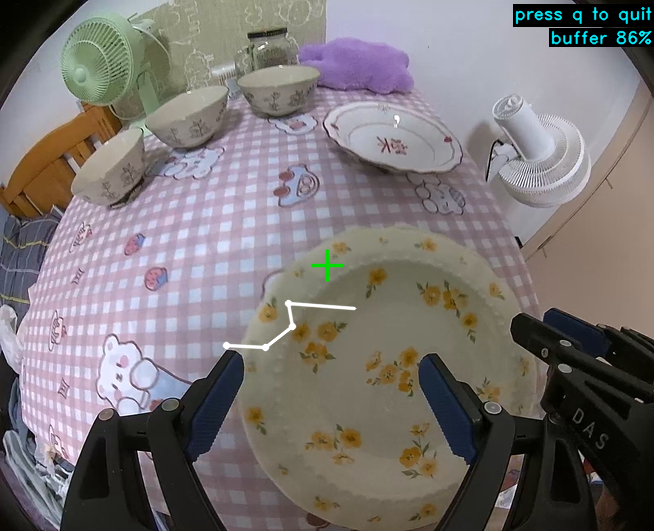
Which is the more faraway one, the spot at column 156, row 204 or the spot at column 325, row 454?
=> the spot at column 156, row 204
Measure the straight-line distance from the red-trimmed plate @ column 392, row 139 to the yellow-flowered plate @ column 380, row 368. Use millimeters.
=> approx. 290 mm
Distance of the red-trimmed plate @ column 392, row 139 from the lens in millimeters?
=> approx. 292 mm
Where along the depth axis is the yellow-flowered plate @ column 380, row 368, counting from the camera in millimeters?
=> approx. 163 mm
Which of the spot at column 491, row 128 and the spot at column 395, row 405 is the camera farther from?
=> the spot at column 491, row 128
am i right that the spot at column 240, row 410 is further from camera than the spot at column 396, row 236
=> no
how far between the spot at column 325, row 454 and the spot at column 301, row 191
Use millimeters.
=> approx. 235 mm
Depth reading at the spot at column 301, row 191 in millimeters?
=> approx. 248 mm
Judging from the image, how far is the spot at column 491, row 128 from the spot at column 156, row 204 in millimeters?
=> approx. 826 mm
